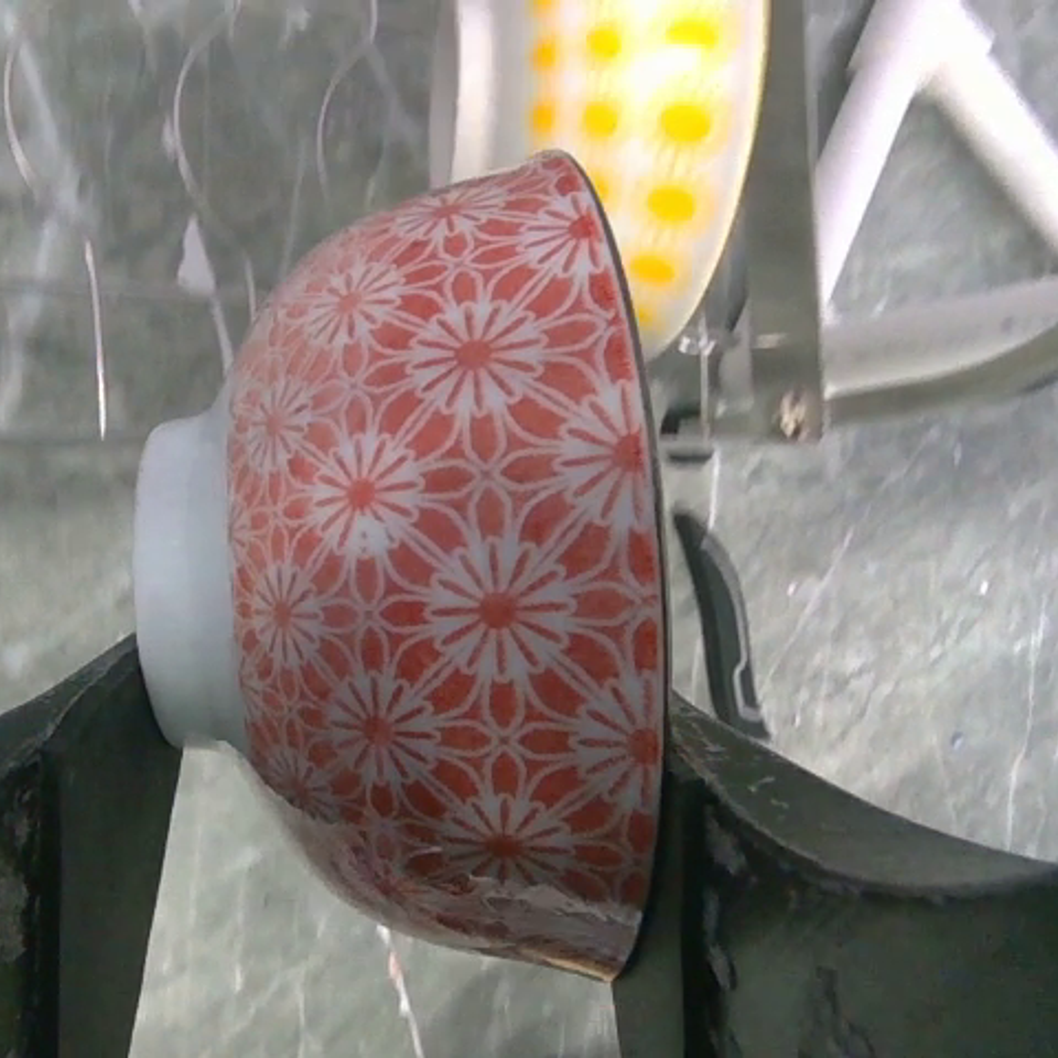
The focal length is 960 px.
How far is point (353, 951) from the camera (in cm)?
30.7
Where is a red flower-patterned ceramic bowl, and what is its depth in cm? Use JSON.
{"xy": [404, 607], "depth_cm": 9.2}
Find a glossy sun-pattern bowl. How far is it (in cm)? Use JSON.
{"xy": [618, 82], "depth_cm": 19.5}
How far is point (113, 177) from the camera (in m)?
0.273
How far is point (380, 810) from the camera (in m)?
0.096
